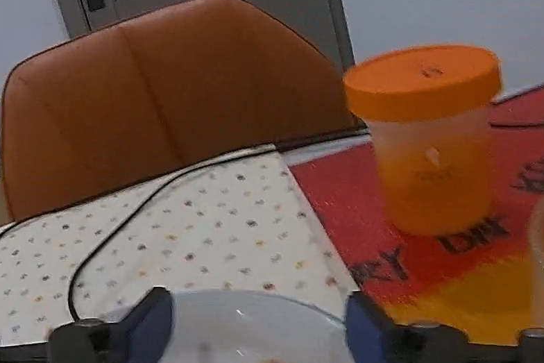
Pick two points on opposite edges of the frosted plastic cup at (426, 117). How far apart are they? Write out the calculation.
Physical size ≈ 12.5 cm
Endpoints: (419, 47), (438, 234)
Size in pixels = √((438 − 419)² + (234 − 47)²) = 188 px
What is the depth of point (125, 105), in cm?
65.8
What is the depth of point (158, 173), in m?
0.673
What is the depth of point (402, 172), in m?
0.315
